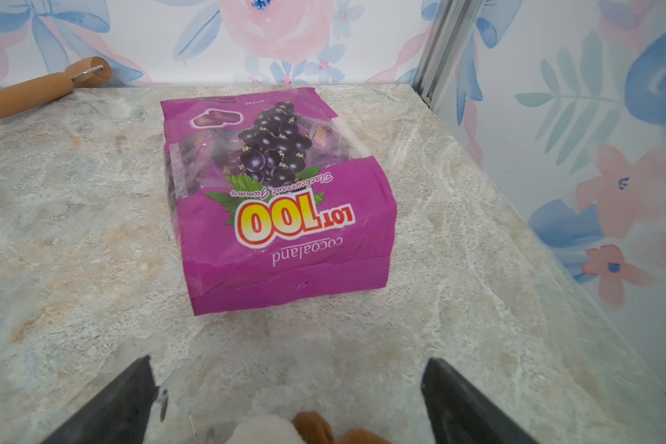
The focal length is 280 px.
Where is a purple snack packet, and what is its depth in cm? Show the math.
Pixel: (283, 206)
Edges: (171, 208), (388, 184)
Span in pixels = √((388 − 171)² + (208 − 184)²) = 218 px
Physical span ≈ 13.6 cm
Distance from the camera = focal length × physical span / span in pixels = 280 × 13.6 / 218 = 17.5 cm
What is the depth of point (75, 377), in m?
0.158
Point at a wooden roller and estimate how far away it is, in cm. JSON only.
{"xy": [87, 72], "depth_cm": 33.8}
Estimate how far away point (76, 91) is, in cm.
35.0
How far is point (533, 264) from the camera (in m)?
0.232
